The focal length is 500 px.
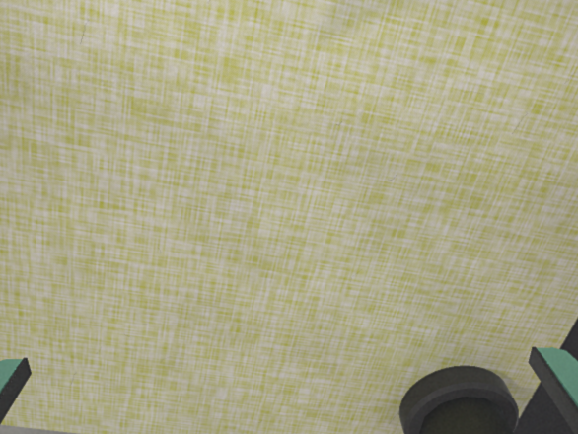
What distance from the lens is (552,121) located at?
30.2 cm

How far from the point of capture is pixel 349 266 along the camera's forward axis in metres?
0.345

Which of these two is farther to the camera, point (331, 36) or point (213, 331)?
point (213, 331)

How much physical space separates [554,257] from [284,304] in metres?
0.190

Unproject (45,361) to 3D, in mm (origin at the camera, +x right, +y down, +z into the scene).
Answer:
(-180, 107, 375)

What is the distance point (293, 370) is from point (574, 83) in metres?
0.271

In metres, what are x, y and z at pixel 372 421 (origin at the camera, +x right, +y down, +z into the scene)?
(0.068, 0.168, 0.416)

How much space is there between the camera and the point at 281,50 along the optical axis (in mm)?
278

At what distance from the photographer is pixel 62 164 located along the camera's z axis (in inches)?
11.99

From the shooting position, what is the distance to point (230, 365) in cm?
38.3

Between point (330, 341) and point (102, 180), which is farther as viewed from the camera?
point (330, 341)

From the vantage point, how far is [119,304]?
0.353m

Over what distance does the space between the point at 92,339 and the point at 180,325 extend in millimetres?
66

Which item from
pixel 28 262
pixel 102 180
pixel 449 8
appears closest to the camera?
pixel 449 8

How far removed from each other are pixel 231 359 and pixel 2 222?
0.183 meters

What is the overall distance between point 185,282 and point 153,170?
0.275 ft

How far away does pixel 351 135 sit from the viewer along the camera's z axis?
302 mm

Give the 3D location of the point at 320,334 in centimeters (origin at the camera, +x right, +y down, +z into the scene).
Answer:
(2.3, 8.7, 37.2)

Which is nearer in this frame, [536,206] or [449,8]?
[449,8]

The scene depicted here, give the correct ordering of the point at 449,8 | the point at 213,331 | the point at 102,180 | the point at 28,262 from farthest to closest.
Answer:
the point at 213,331, the point at 28,262, the point at 102,180, the point at 449,8

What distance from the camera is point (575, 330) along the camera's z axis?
1.619m

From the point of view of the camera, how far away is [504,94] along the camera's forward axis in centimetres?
29.3

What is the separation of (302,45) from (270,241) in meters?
0.126
